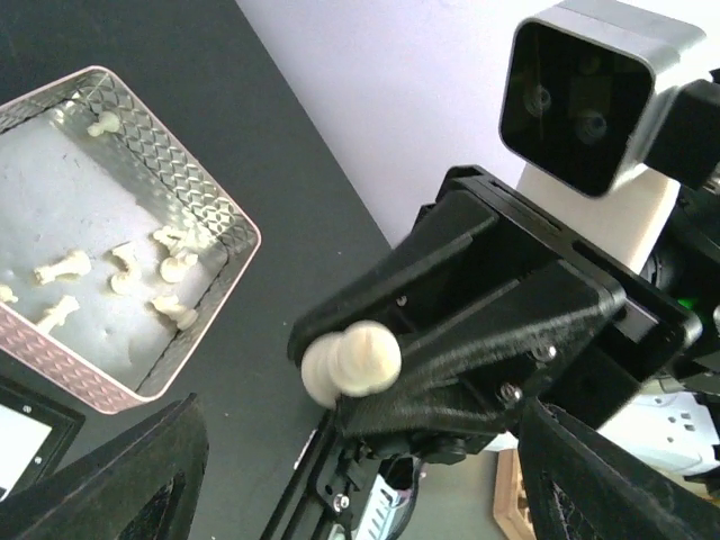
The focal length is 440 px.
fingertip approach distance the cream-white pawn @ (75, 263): 19.0 cm
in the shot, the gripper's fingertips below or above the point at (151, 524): above
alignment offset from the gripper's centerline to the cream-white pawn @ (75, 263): left by 19.3 cm; down by 4.9 cm
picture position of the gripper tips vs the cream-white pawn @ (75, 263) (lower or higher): lower
